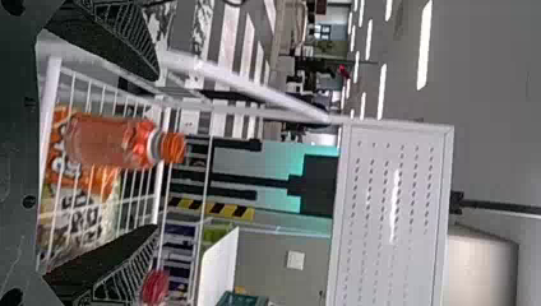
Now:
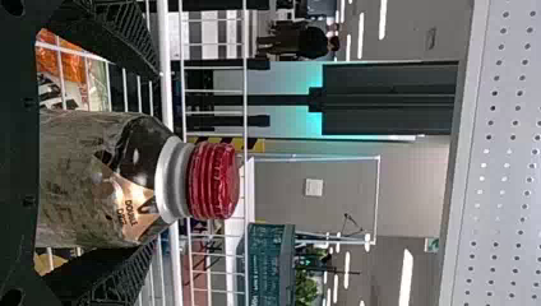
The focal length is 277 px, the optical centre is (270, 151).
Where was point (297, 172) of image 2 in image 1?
[281, 244]
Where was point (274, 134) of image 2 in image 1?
[262, 205]
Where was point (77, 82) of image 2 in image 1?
[102, 194]
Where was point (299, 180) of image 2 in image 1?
[281, 251]
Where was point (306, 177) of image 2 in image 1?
[289, 249]
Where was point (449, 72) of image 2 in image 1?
hidden
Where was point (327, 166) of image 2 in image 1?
[309, 241]
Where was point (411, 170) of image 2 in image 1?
hidden
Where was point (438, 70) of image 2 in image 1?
hidden
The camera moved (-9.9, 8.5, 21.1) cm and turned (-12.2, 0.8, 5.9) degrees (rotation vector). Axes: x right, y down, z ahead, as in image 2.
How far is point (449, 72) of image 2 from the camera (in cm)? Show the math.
Match in image 1: hidden, so can't triangulate
Estimated depth ≈ 121.0 cm
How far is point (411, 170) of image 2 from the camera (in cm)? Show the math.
Match in image 1: hidden, so can't triangulate
Estimated depth ≈ 193.6 cm
